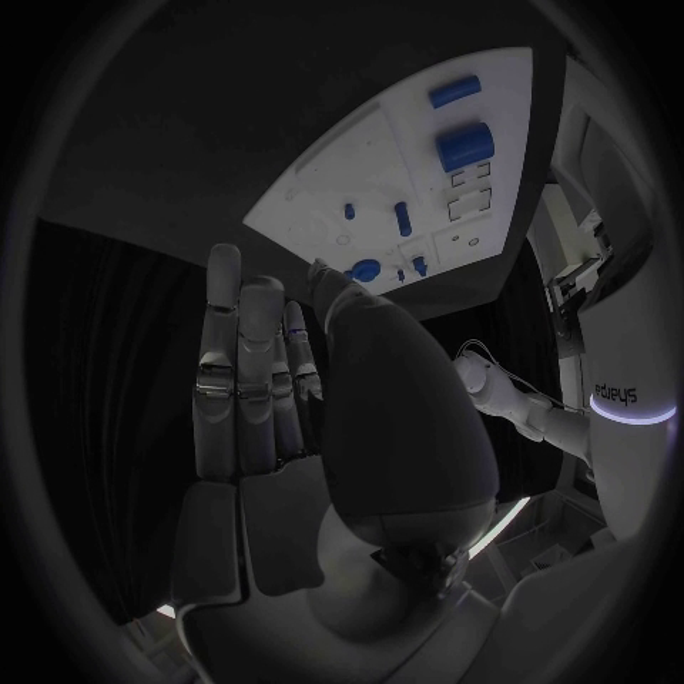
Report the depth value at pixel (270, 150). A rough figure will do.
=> 0.16 m.
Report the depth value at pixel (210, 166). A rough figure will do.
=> 0.15 m.
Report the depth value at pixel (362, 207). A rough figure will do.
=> 0.23 m.
